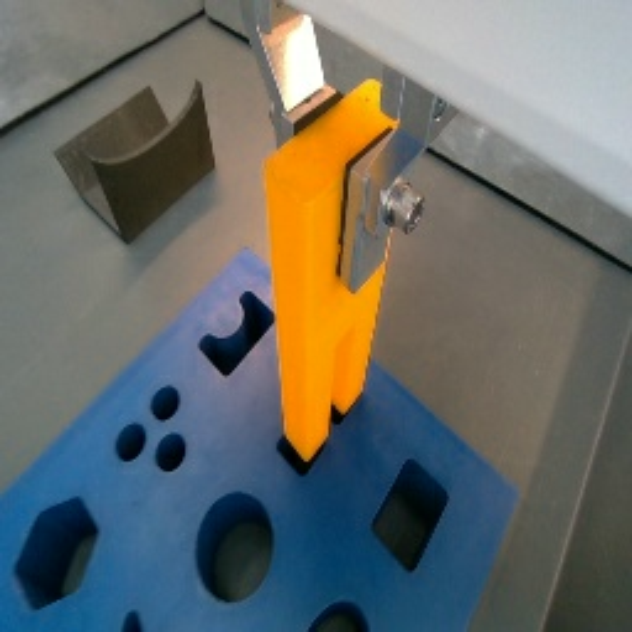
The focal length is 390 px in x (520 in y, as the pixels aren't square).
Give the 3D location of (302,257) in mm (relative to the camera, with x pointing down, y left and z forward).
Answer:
(-15, 2, 125)

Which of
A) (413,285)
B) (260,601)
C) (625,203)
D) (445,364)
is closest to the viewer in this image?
(625,203)

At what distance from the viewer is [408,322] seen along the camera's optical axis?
1.110 ft

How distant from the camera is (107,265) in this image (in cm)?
36.8

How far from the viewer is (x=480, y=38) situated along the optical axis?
6.4 centimetres

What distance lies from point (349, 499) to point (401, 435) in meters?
0.045

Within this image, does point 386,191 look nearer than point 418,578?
Yes

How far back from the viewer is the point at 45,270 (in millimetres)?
366

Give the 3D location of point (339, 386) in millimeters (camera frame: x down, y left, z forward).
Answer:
(29, -18, 221)

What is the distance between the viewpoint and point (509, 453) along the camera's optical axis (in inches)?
11.22

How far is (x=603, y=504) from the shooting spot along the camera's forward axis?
0.250 m

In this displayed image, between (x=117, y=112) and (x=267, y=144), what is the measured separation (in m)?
0.166

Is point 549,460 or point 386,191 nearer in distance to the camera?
point 386,191

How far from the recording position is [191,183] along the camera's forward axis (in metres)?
0.415

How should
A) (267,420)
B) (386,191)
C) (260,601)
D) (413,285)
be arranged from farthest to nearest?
(413,285) > (267,420) > (260,601) > (386,191)

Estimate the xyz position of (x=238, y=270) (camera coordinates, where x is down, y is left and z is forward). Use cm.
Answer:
(-2.8, 5.4, 29.9)

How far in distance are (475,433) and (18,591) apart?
296 mm

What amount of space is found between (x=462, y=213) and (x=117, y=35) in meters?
0.487

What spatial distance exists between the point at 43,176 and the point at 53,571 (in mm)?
335

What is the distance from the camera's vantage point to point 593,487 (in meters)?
0.266

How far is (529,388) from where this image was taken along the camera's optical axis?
0.309 meters

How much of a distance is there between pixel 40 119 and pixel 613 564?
25.10 inches

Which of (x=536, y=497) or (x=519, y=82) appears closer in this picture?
(x=519, y=82)
